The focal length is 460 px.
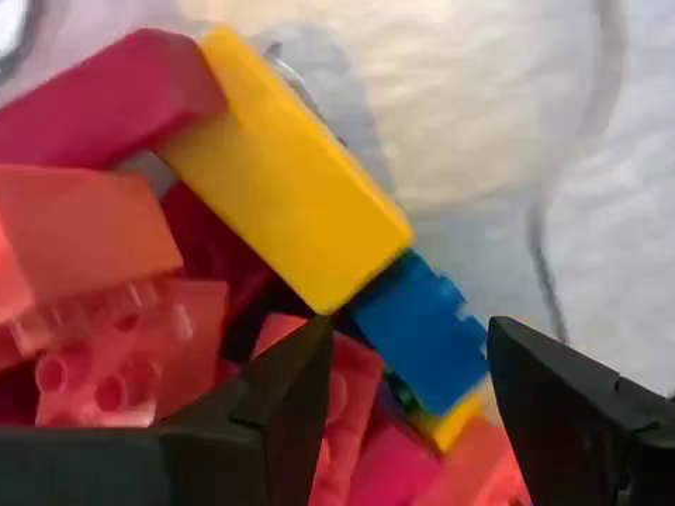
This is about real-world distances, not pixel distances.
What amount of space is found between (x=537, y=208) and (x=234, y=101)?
0.139 meters

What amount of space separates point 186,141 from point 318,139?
27mm

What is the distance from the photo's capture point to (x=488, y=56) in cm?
15.6

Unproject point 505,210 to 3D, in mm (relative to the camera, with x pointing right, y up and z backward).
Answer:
(68, 17, -181)

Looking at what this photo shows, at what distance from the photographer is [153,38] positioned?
0.071 m

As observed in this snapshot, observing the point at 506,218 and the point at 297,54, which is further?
the point at 506,218

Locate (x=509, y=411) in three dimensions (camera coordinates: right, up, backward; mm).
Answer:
(34, -31, -89)

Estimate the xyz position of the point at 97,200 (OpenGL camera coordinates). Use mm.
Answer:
(-39, 8, -74)

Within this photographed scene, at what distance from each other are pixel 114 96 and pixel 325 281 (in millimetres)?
55

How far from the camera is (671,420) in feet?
0.185

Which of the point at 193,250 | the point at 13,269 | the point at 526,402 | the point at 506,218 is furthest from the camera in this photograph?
the point at 506,218

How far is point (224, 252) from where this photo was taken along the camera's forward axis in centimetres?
11.2

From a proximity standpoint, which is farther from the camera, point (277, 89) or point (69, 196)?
point (277, 89)

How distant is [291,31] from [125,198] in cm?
8.3

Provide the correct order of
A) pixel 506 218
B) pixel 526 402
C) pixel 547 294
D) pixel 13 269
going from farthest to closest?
pixel 547 294
pixel 506 218
pixel 526 402
pixel 13 269

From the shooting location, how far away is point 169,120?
7.3cm

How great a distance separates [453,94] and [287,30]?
0.060 metres

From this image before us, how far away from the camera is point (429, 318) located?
11.9cm

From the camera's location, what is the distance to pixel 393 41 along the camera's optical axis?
0.476 feet

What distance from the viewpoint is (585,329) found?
8.71 inches

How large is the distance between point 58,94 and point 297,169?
0.044m

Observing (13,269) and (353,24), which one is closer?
(13,269)

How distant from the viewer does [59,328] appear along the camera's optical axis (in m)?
0.067
